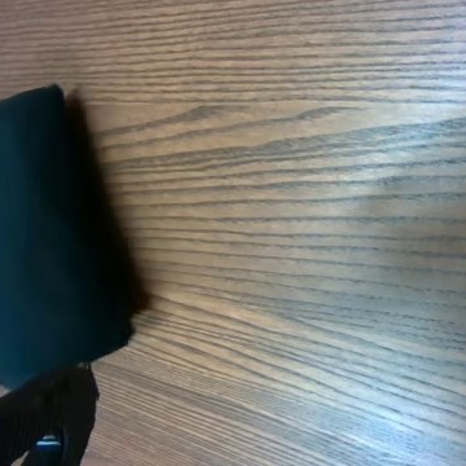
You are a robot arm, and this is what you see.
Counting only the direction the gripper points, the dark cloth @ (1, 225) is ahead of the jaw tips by 15.9 centimetres.
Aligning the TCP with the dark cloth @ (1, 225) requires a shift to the left.
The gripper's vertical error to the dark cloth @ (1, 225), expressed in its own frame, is 3.1 centimetres down.
